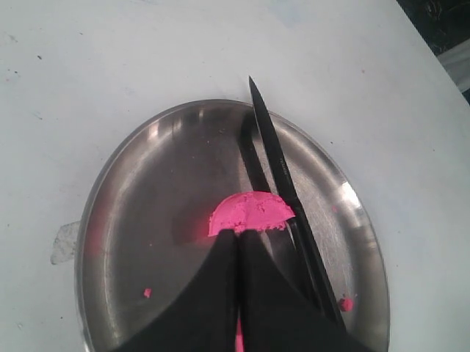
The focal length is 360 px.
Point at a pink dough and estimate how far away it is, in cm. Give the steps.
Pixel: (248, 210)
Endpoints: (211, 215), (289, 208)
Size in pixels = sqrt((289 - 211)**2 + (215 - 208)**2) = 78 px
Real size ~ 6.0 cm
Distance from the camera = focal length * real size / size in pixels = 360 * 6.0 / 78 = 27.7 cm
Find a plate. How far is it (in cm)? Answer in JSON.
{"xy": [196, 154], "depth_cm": 28.6}
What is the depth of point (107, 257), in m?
0.220
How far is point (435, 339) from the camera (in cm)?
34.7
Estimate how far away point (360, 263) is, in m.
0.323
